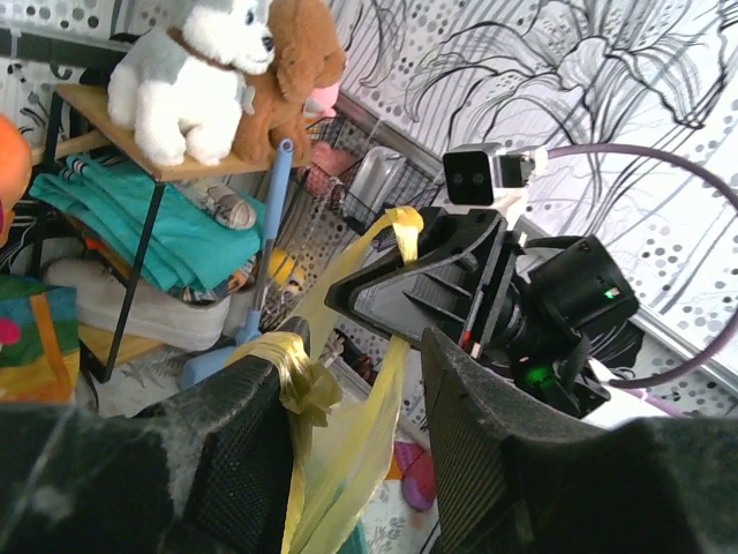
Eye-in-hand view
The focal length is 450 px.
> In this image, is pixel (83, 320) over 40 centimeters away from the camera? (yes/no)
yes
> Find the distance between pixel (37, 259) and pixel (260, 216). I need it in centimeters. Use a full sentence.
The straight-line distance between pixel (37, 259) and pixel (260, 216) is 35.0 centimeters.
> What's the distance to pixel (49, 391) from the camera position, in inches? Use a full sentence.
Along the camera's viewing axis, pixel (49, 391) is 22.8 inches out.
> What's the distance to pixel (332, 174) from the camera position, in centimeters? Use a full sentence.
The z-distance from the camera to pixel (332, 174) is 79.8 centimeters.
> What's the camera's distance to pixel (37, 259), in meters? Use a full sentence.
Pixel (37, 259) lies at roughly 0.689 meters from the camera.
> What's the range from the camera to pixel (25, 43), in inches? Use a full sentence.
The camera is separated from pixel (25, 43) by 20.1 inches.
